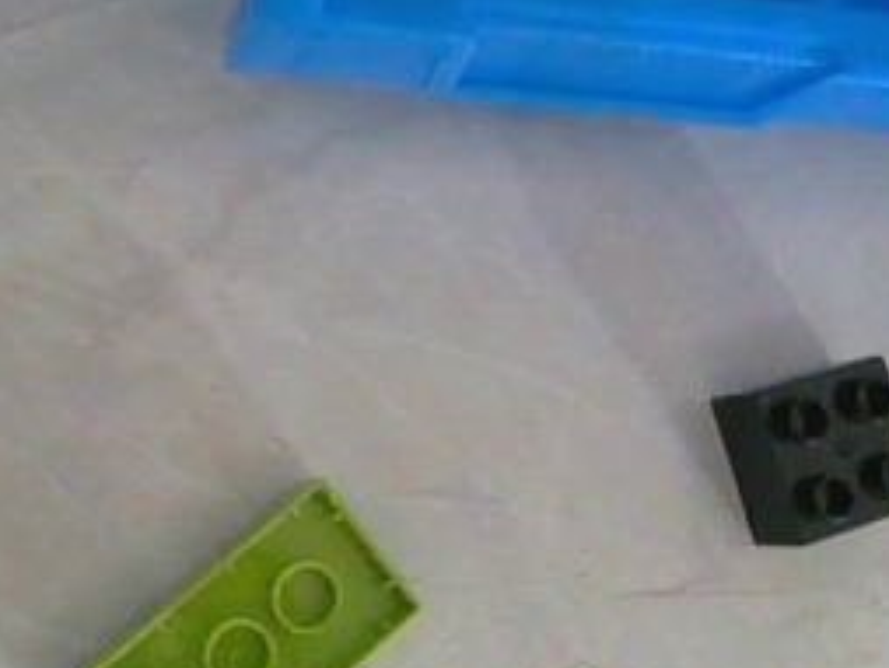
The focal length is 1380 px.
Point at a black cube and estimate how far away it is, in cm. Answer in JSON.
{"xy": [817, 459], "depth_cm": 27.8}
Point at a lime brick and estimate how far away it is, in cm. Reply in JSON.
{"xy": [239, 659], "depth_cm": 25.1}
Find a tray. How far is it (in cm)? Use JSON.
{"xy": [768, 22], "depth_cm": 25.6}
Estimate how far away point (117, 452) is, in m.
0.265
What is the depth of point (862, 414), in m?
0.279
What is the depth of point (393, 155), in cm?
29.2
